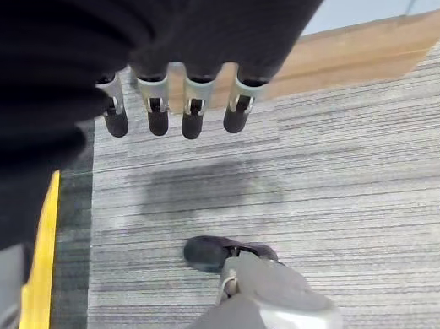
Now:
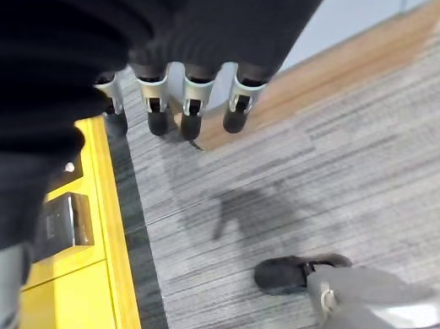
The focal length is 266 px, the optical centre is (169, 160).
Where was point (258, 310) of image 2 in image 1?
[178, 278]
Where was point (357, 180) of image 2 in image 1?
[308, 181]
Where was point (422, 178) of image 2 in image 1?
[368, 195]
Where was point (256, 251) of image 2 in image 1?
[193, 225]
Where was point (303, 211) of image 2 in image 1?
[248, 198]
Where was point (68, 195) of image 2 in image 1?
hidden
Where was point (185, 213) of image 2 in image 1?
[135, 171]
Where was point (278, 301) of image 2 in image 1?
[198, 275]
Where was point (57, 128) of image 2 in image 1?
on the gripper
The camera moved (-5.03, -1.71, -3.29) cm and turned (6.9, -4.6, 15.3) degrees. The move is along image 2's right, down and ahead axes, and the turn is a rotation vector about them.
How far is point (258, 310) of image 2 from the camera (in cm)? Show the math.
Match in image 1: (178, 278)
Lens distortion: small
With the camera's turn undone = (178, 278) rotated by (-6.9, 4.6, -15.3) degrees = (238, 310)
Parallax in x = 238 - 258 = -20 px
Pixels from centre = 238 - 169 = 69 px
Depth = (focal length · move right - pixels from centre · move ahead) / parallax = (266 · (-5.03) - 69 · (-3.29)) / (-20) = (-1337.98 - (-227.01)) / (-20) = -1110.97 / (-20) = 55.5 cm
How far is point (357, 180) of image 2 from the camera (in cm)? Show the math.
Match in image 1: (308, 181)
Lens distortion: small
With the camera's turn undone = (308, 181) rotated by (-6.9, 4.6, -15.3) degrees = (343, 172)
Parallax in x = 343 - 357 = -14 px
Pixels from centre = 343 - 169 = 174 px
Depth = (focal length · move right - pixels from centre · move ahead) / parallax = (266 · (-5.03) - 174 · (-3.29)) / (-14) = (-1337.98 - (-572.46)) / (-14) = -765.52 / (-14) = 54.7 cm
